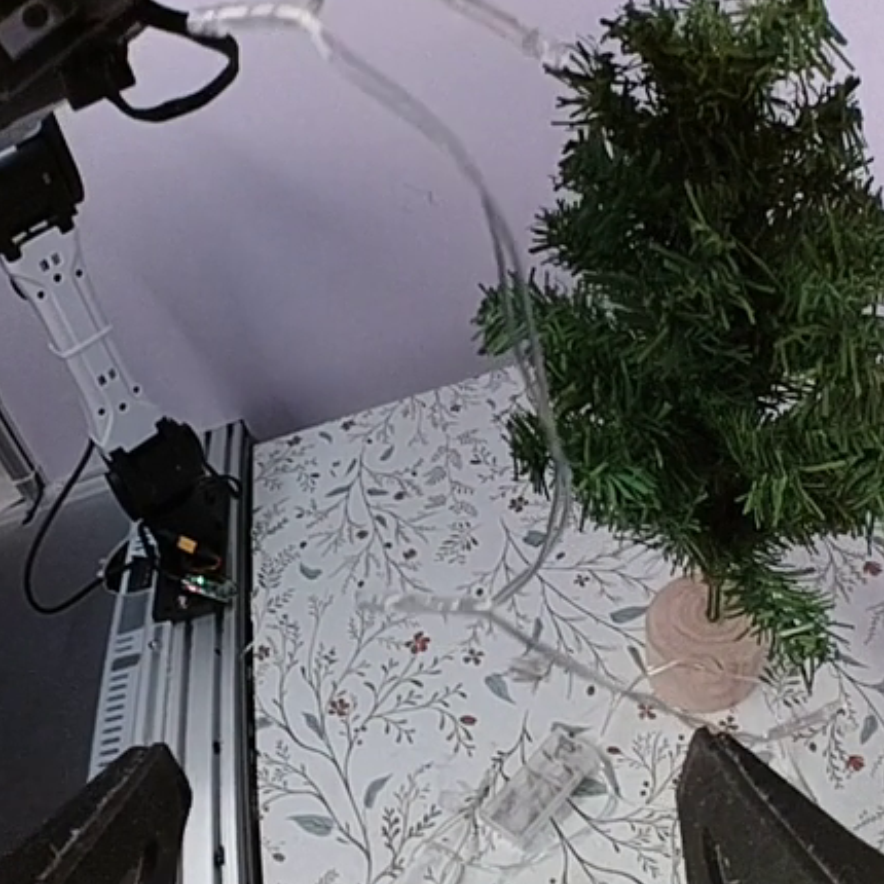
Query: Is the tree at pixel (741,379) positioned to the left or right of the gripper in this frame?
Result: Right
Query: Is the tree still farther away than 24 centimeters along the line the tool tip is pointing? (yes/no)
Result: No
